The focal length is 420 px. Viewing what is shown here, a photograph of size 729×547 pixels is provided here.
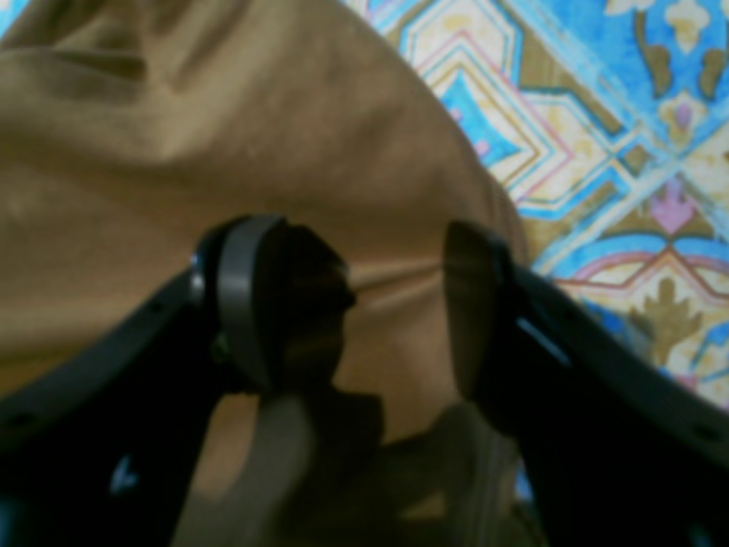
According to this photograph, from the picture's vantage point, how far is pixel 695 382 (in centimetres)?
10.5

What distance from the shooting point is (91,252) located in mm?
114

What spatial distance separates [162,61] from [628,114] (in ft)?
0.430

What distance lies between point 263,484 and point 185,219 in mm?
73

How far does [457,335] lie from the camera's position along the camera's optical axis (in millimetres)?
99

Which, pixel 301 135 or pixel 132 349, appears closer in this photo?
pixel 132 349

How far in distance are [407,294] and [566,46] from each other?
8.1 centimetres

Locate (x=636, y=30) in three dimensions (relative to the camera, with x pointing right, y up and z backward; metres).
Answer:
(0.073, 0.066, -0.113)

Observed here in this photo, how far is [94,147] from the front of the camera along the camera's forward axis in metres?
0.110

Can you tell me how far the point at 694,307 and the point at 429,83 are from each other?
9.1 cm

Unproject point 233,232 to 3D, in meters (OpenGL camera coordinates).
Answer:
(-0.027, 0.008, -0.087)

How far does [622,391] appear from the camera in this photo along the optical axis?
2.33 inches

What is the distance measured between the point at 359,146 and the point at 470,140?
0.032m

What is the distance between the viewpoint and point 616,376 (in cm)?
6.2

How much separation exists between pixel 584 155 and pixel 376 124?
0.056m

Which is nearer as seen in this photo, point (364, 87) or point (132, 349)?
point (132, 349)

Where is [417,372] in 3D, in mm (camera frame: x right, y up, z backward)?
(13, -25, -104)

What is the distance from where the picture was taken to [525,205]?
0.372ft

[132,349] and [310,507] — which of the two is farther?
[310,507]

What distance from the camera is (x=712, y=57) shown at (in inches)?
4.34

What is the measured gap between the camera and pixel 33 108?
4.37 inches
